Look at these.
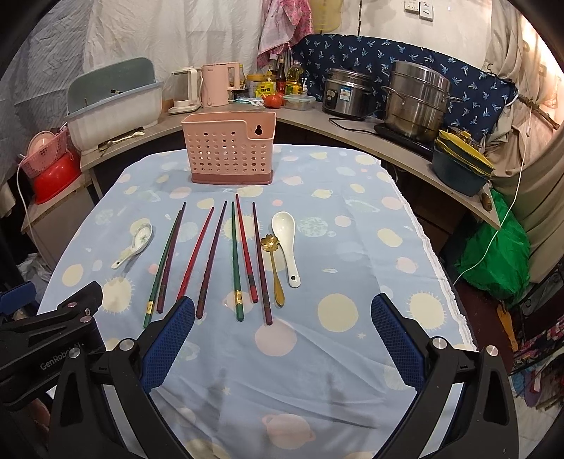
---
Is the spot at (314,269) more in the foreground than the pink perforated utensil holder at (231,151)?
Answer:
Yes
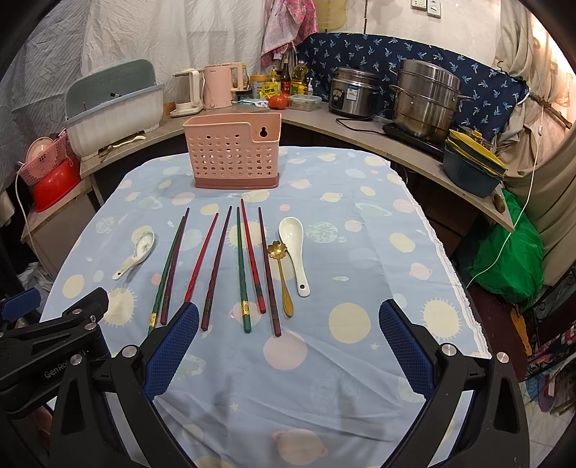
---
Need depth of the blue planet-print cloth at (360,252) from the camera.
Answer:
13.0 in
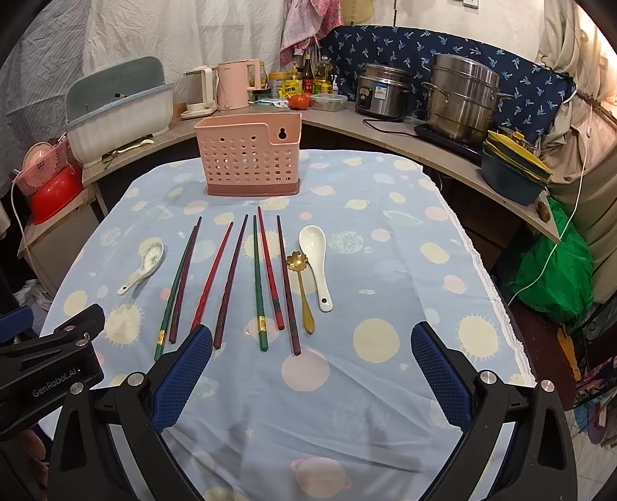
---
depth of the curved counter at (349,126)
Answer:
32.0 in
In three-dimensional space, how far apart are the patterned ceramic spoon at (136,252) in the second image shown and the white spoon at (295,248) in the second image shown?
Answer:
10.5 in
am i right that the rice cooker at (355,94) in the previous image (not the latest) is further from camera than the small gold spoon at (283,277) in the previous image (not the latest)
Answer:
Yes
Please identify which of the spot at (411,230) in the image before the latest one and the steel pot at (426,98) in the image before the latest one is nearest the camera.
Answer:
The spot at (411,230) in the image before the latest one
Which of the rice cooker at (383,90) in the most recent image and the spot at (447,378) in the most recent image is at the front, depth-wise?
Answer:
The spot at (447,378) in the most recent image
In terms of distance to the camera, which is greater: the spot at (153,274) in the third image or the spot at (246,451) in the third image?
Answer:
The spot at (153,274) in the third image
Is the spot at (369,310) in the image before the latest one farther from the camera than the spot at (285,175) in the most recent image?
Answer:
No
